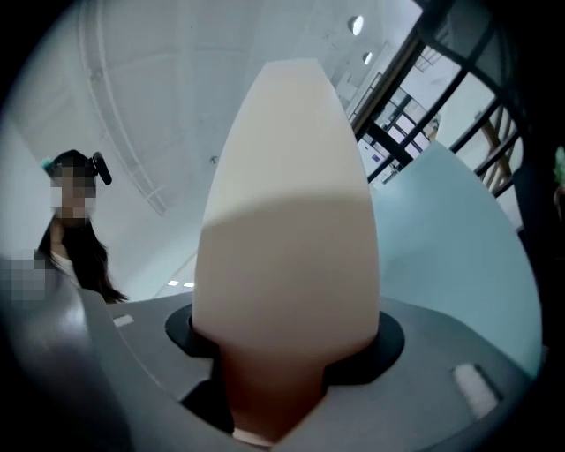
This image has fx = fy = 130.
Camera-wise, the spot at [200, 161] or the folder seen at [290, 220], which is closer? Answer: The folder seen at [290, 220].
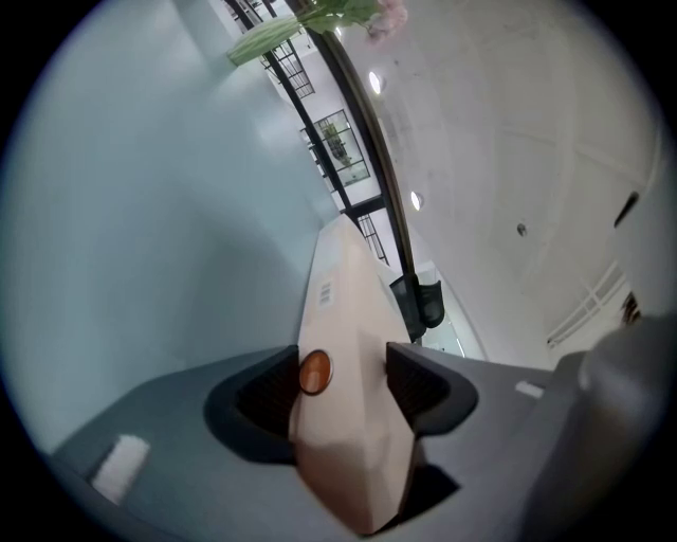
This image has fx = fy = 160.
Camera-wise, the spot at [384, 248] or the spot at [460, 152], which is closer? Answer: The spot at [460, 152].
